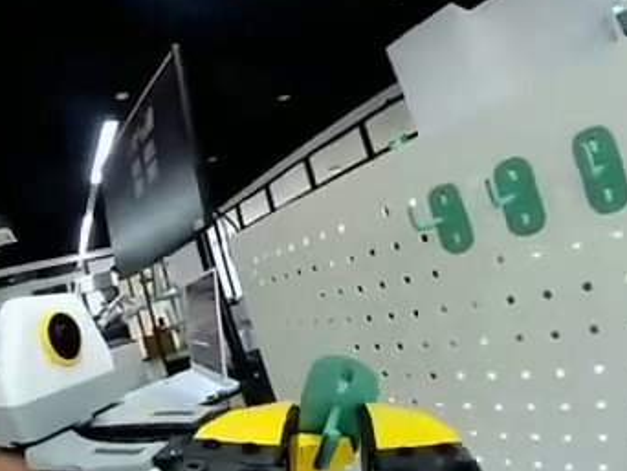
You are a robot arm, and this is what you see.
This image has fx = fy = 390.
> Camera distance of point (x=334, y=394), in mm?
Depth: 113 mm.
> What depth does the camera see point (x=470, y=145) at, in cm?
Roughly 21.6 cm.
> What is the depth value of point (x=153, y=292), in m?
Close to 4.392 m.
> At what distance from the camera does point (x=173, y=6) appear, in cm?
I'd say 207.8 cm.
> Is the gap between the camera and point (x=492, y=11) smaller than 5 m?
Yes.
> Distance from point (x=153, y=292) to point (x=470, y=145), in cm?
The distance is about 470.6 cm.
